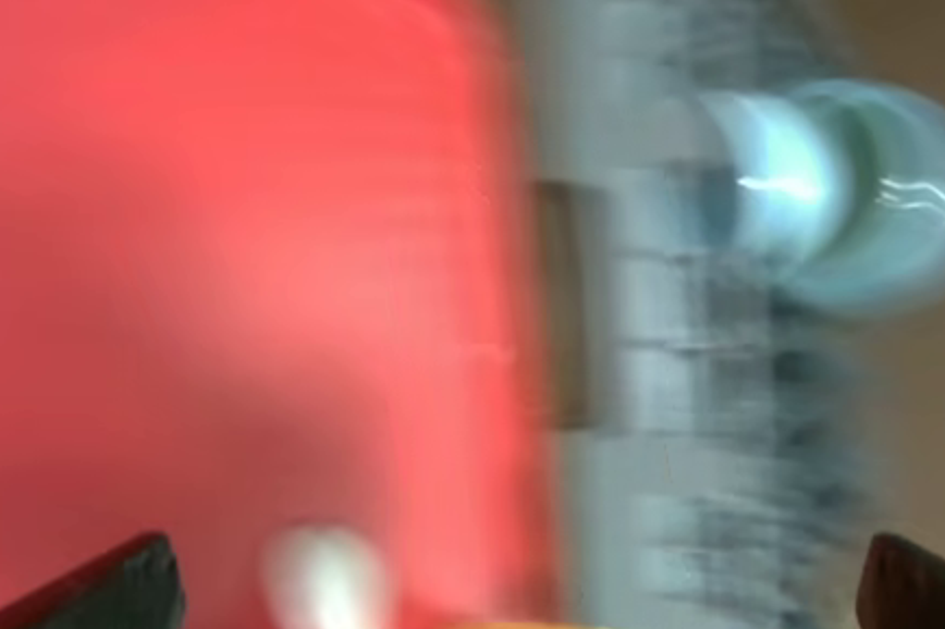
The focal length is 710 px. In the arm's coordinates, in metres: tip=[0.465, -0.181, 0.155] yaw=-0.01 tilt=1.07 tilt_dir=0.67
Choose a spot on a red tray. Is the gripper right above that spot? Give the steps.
Red tray: pixel (179, 327)
Spot straight below the gripper: (31, 484)
Gap right in the image ≈ 0.037 m
Gap up in the image ≈ 0.045 m
Image right, in the arm's axes = (cos(yaw), sin(yaw)) = (cos(-0.01), sin(-0.01)) = (1.000, -0.010)
Image up, in the arm's axes = (-sin(yaw), cos(yaw)) = (0.010, 1.000)
Move = gap right * image right + gap up * image up = 0.037 * (1.000, -0.010) + 0.045 * (0.010, 1.000) = (0.037, 0.045) m
New position = tip + move = (0.465, -0.181) + (0.037, 0.045) = (0.502, -0.136) m
Distance to move = sqrt(0.037^2 + 0.045^2) = 0.058 m
Lined up (within 0.02 m)? 0.058 >= 0.02, so no
